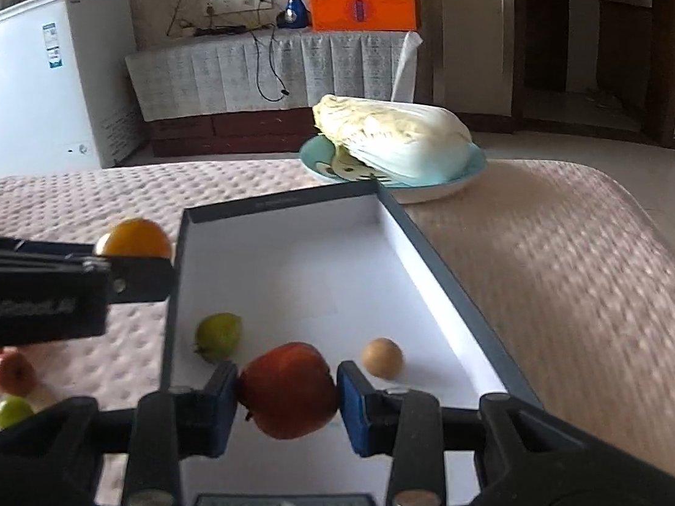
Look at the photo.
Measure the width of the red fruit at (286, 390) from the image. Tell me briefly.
Roughly 2.7 centimetres.
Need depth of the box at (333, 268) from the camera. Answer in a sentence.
It's roughly 35.5 centimetres from the lens.
